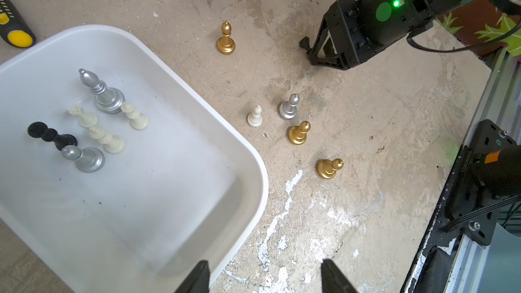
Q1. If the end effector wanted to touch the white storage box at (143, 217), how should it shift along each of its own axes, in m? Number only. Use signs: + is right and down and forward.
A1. [-0.133, 0.064, 0.104]

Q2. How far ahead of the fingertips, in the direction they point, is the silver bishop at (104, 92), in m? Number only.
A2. 0.161

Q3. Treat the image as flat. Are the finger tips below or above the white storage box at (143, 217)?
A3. below

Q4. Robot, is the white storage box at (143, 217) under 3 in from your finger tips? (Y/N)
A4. N

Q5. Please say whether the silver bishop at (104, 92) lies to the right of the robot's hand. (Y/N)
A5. N

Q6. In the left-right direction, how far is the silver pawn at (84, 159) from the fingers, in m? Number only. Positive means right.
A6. -0.186

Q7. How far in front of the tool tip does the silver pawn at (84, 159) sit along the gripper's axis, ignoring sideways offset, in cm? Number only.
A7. 12.0

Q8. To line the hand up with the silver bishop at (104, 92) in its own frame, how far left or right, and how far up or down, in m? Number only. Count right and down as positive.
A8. [-0.175, -0.048]

